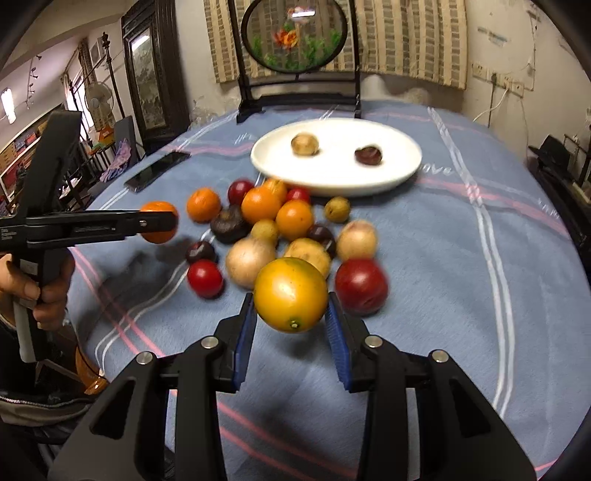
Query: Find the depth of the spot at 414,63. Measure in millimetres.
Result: Roughly 715 millimetres
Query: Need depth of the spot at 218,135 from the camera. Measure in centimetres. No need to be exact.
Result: Roughly 52 centimetres
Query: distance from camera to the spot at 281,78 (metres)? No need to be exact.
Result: Roughly 1.08 metres
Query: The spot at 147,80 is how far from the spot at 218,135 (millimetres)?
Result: Roughly 1469 millimetres
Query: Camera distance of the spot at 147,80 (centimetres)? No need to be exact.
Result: Roughly 114 centimetres
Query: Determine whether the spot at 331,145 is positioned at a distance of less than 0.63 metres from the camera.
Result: Yes
